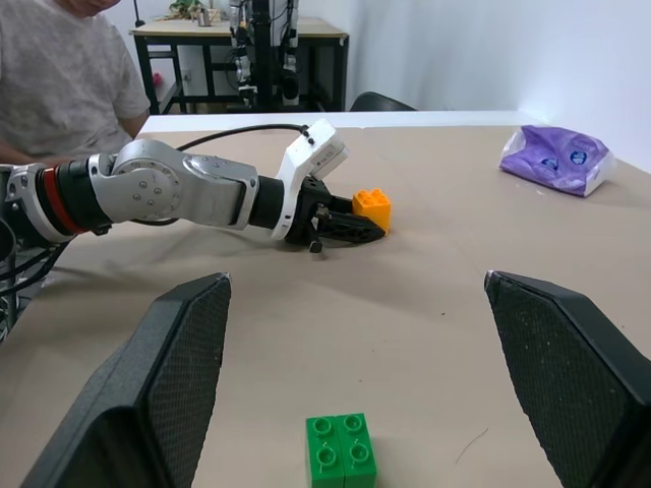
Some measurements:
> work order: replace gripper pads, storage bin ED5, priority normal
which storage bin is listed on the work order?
bin ED5
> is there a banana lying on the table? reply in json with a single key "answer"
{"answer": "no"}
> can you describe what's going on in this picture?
a silver and black robot arm reaches in from the left with its gripper by a studded toy brick on a tan tabletop. another brick sits near the front between two dark gripper fingers, and a shiny plastic packet lies toward the back right. someone in a light patterned t-shirt is at the left, with another table and some equipment behind.
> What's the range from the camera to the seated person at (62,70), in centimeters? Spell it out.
ninety centimetres
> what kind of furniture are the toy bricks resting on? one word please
table
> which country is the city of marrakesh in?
morocco
